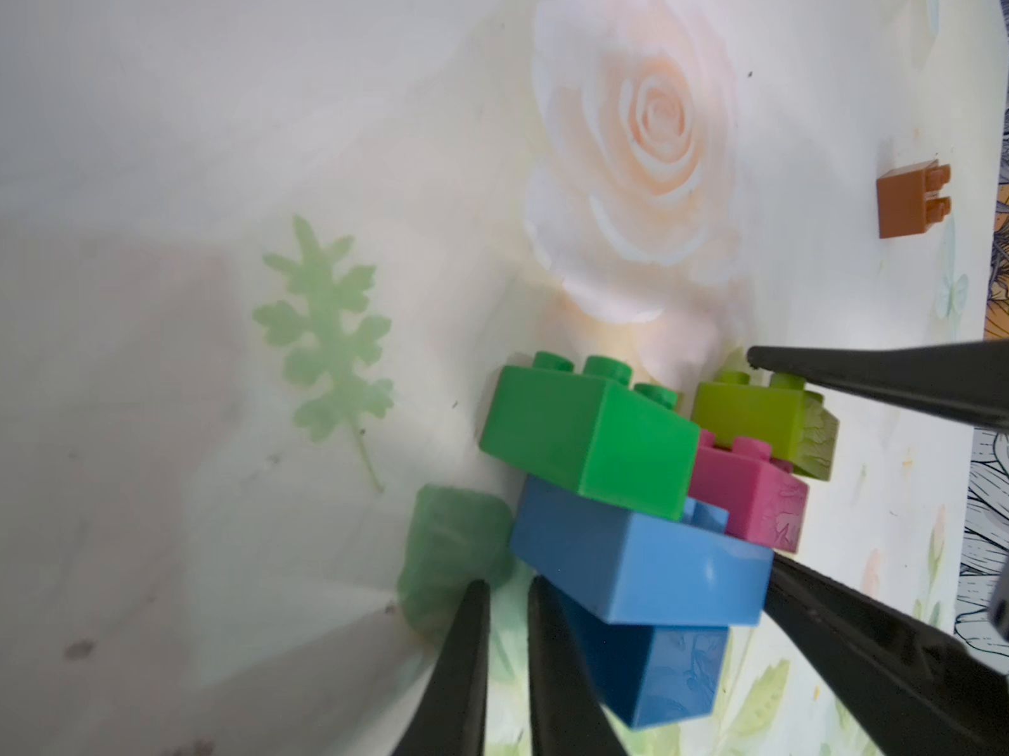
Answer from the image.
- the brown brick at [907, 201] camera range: 0.236 m
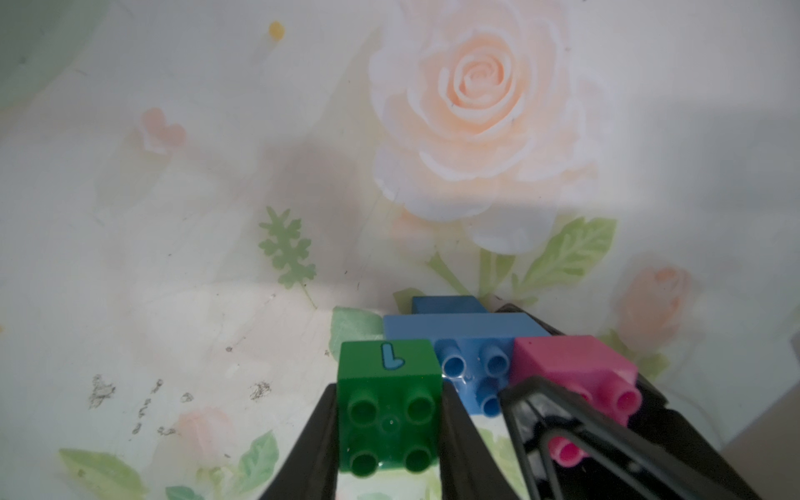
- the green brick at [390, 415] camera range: 0.082 m
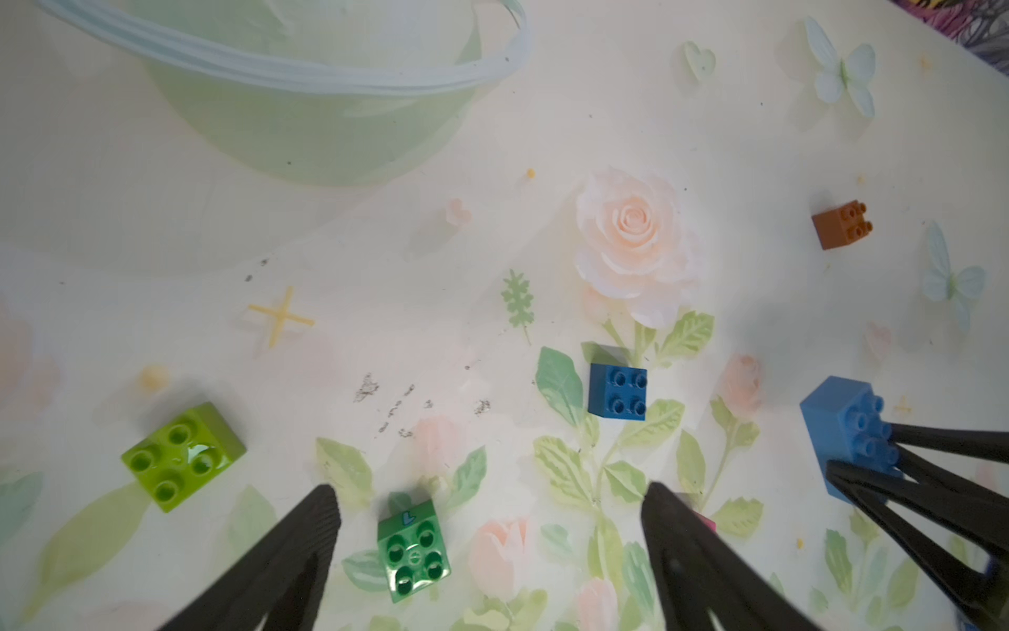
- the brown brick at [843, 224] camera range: 0.313 m
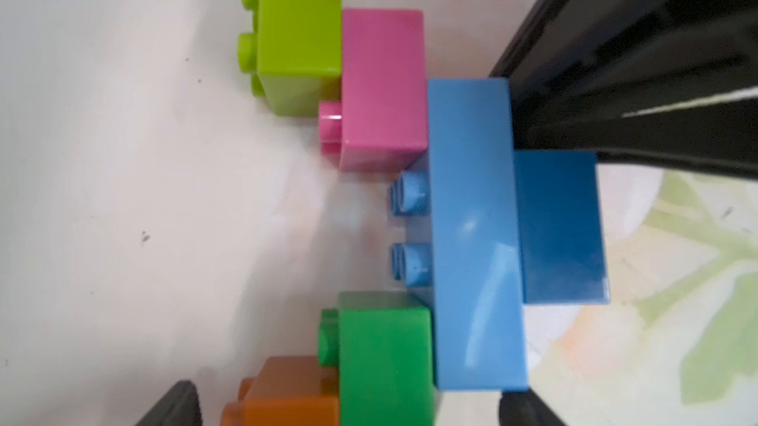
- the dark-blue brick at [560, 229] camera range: 0.093 m
